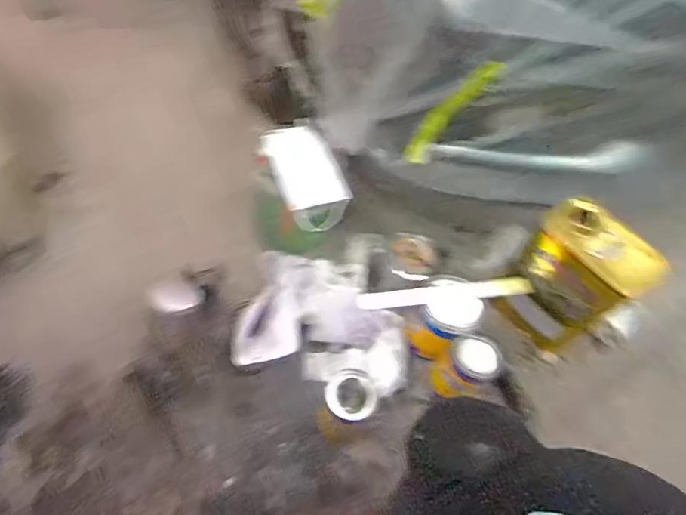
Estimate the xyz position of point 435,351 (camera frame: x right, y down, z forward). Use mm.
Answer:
(158, 161, 797)

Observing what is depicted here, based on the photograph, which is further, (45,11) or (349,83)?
(45,11)

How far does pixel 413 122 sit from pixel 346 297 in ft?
1.06

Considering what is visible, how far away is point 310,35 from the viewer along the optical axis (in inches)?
26.53

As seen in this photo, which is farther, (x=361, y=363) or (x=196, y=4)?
(x=196, y=4)

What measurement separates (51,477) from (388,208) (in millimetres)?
815

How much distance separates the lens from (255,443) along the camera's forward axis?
2.445ft

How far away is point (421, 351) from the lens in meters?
0.81

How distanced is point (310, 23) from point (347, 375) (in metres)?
0.52

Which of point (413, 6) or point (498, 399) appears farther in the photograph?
point (498, 399)

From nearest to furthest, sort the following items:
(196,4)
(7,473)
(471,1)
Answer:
(471,1) → (7,473) → (196,4)

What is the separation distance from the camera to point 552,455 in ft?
2.47

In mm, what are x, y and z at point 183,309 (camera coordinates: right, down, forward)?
(-248, 80, 695)

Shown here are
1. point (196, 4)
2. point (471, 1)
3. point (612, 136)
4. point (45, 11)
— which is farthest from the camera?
point (45, 11)

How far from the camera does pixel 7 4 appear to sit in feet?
5.21

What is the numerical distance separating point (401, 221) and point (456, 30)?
509 mm

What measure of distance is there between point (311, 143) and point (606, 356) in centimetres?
67.7

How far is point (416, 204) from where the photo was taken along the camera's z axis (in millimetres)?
1038

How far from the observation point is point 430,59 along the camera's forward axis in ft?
2.08

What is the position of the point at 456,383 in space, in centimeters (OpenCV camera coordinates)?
(19.0, 21.2, 78.3)

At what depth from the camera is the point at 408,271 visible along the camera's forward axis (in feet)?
2.81

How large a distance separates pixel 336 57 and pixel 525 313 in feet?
1.86

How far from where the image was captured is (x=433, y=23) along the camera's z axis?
60.4cm
